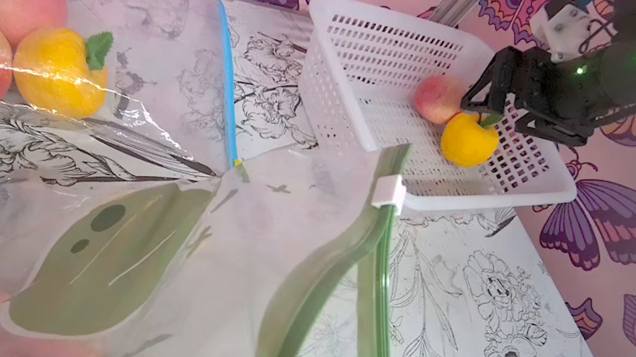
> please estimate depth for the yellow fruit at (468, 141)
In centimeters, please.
58.6 centimeters
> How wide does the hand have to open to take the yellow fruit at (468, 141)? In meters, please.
0.071 meters
